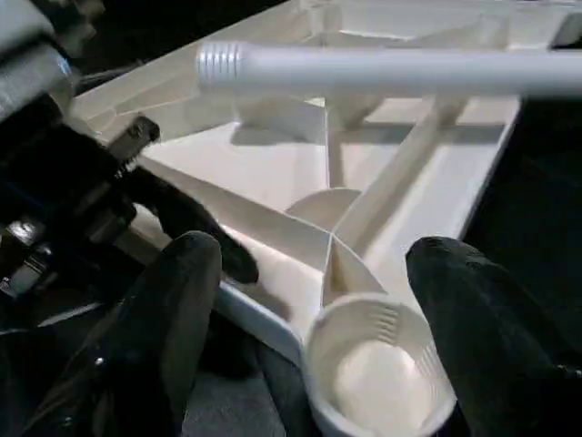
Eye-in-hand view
Tell me how far into the scene the point at (x=481, y=299) sits, measured from the camera.
6.8cm
Which is closest to the camera between the point at (x=386, y=61) and the point at (x=483, y=417)?
the point at (x=483, y=417)
Find the distance between the point at (x=517, y=67) and the camera.
25.5cm
Camera-to-point at (x=288, y=54) range?
26.7cm
In this picture, how far from the camera is the point at (x=396, y=62)?
26.0cm
So how far away from us is the point at (x=303, y=62) in this picture?
26.6cm
